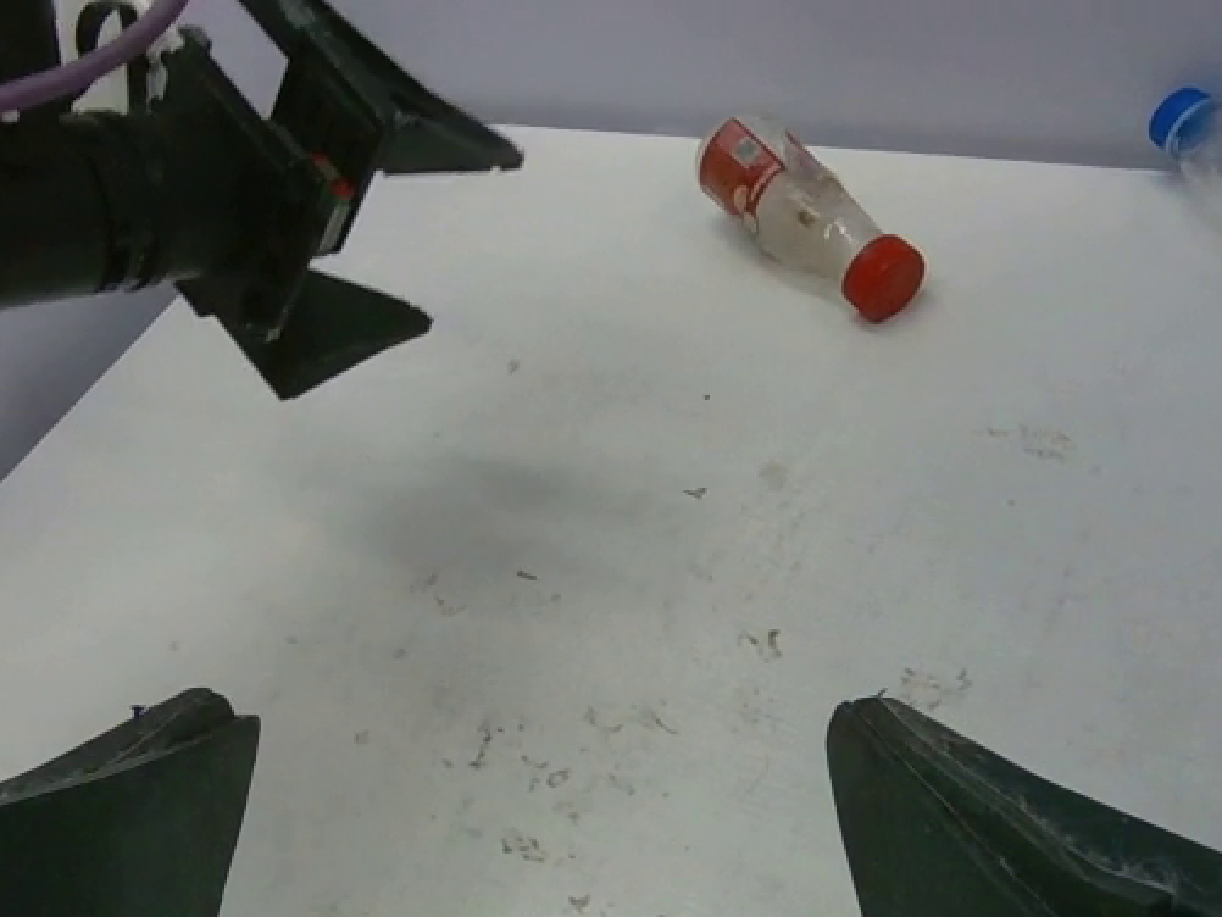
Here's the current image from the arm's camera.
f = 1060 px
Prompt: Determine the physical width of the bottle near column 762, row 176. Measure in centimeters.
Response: I'd say 4.9 cm.

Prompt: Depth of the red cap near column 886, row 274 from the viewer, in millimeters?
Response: Approximately 529 mm.

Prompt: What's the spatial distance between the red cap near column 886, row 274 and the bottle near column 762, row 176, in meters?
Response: That's roughly 0.091 m.

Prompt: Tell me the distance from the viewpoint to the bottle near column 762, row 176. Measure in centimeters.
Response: Around 56.4 cm.

